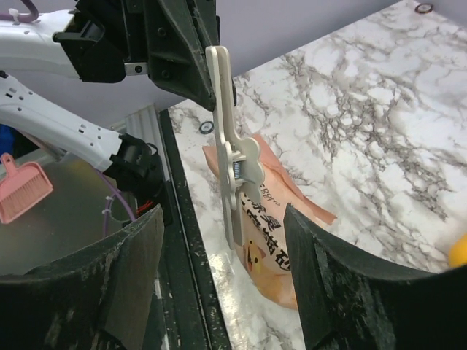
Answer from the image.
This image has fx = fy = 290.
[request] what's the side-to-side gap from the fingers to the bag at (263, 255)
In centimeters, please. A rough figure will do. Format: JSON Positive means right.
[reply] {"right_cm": 4}
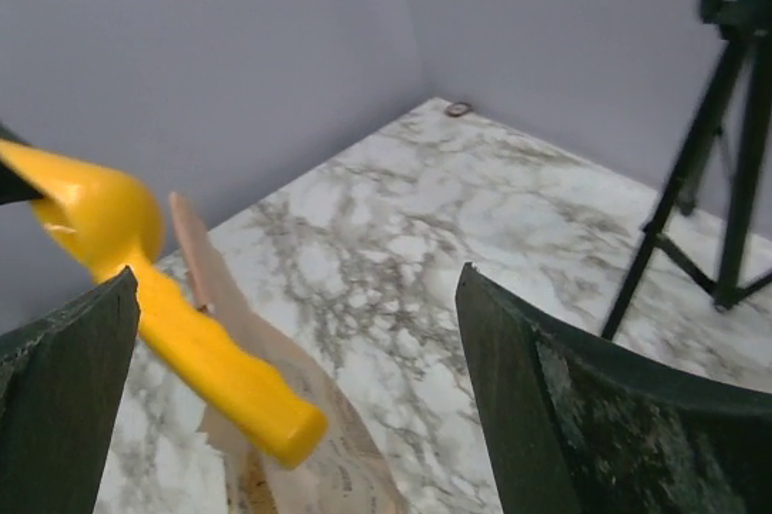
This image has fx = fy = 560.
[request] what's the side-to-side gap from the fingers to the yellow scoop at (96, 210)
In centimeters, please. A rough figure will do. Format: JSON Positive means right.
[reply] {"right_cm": -9}
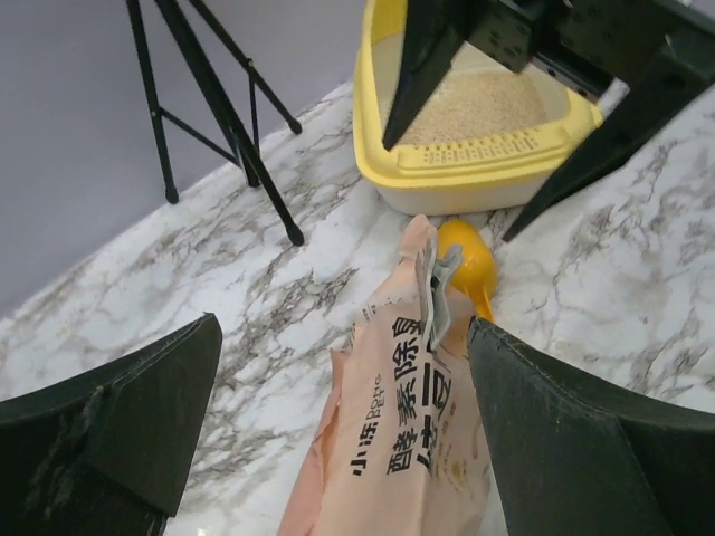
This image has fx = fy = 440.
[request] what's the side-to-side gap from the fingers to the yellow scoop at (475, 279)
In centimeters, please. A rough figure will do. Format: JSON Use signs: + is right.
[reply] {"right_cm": 12}
